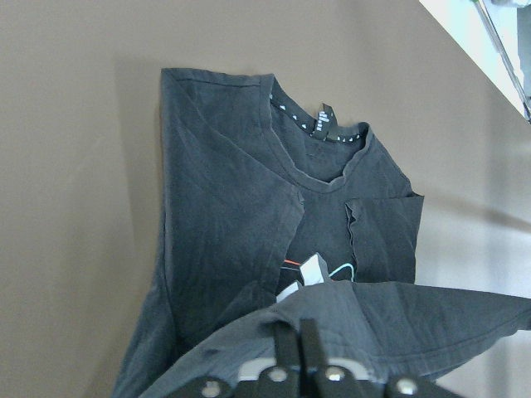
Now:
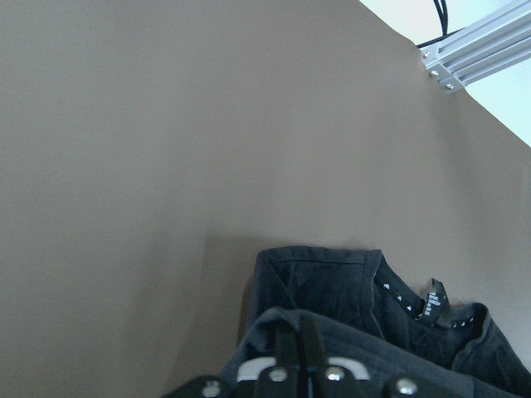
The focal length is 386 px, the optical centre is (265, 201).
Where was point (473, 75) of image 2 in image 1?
out of view
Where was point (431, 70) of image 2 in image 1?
out of view
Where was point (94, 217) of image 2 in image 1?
out of view
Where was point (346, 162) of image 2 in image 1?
out of view
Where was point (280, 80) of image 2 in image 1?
out of view
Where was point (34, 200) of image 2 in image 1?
out of view
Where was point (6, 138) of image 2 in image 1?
out of view
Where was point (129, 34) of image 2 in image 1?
out of view
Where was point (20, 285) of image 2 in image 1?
out of view
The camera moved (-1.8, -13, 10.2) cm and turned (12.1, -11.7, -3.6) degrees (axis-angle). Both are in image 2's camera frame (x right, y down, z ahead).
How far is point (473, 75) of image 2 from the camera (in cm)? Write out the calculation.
In image 1: out of view, so can't triangulate
Estimated depth ≈ 49.0 cm
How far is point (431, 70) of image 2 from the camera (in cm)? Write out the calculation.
In image 1: out of view, so can't triangulate
Estimated depth ≈ 50.2 cm
